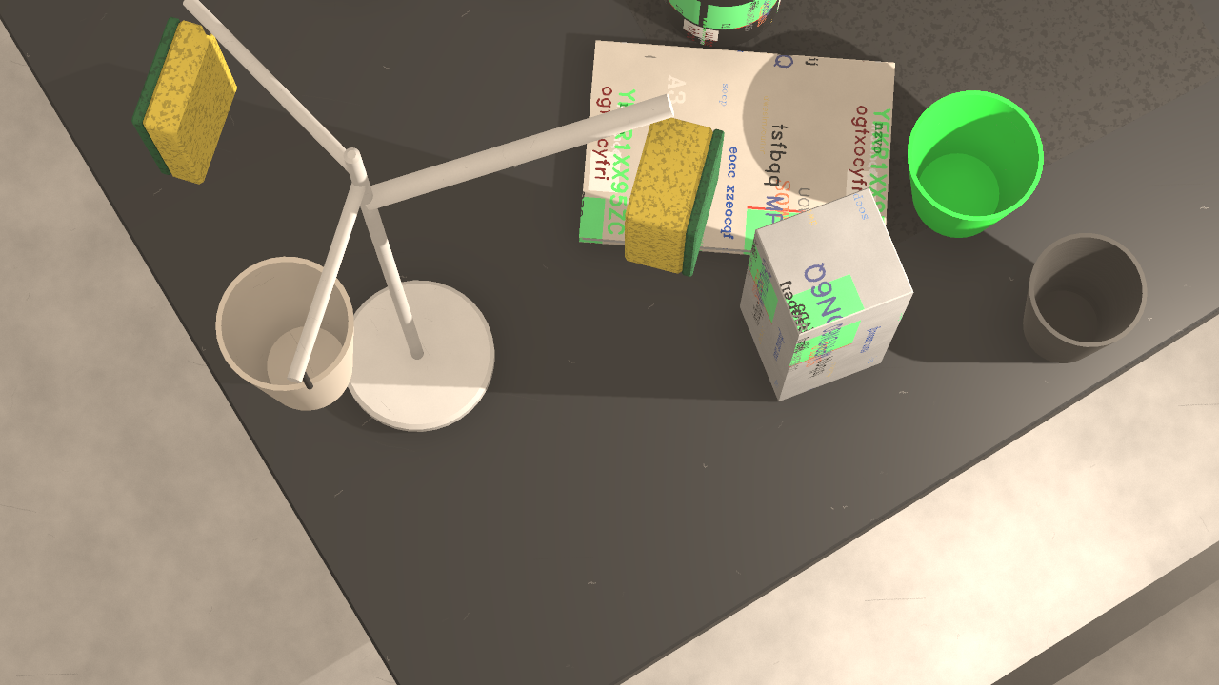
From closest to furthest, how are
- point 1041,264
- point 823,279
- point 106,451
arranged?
1. point 823,279
2. point 1041,264
3. point 106,451

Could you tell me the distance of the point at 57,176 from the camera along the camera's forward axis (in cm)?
247.0

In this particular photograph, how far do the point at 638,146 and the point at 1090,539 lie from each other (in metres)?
0.789

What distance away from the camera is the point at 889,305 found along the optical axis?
5.249ft

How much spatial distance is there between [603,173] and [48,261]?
83.6 cm

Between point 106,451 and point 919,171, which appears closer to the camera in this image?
point 919,171

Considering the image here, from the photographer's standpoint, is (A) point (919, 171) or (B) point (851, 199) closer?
(B) point (851, 199)

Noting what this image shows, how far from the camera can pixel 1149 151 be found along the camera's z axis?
1.818m

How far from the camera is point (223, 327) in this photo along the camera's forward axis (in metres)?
1.399

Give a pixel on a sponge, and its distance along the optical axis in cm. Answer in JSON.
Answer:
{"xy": [185, 101], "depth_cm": 139.4}

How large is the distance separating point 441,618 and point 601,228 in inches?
11.38

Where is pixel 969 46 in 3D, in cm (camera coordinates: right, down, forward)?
(25.5, -20.9, 183.5)

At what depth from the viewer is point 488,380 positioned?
5.807ft

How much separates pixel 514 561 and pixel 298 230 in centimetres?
27.7

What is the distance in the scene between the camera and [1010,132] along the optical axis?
5.755ft

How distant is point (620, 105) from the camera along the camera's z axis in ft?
5.947

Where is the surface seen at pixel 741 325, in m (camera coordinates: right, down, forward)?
(0.091, -0.011, 1.790)

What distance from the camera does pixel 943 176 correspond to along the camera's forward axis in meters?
1.810
